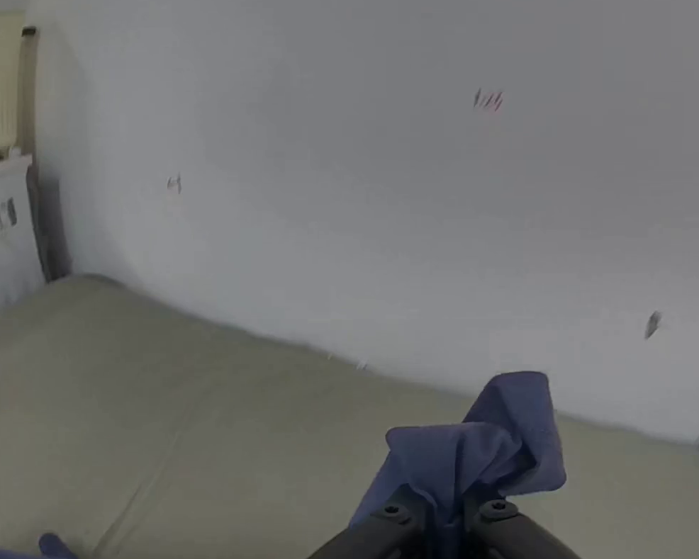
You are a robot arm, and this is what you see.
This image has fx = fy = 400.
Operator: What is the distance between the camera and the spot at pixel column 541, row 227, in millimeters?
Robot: Approximately 545mm.
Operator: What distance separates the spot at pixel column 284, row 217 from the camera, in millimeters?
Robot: About 736mm.
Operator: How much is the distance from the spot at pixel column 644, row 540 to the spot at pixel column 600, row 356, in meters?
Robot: About 0.308m.
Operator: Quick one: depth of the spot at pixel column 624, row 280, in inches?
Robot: It's about 20.0in away.
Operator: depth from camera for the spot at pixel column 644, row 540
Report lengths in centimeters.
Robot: I'd estimate 33.1cm.
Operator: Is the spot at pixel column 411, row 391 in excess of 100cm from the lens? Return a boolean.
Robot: False
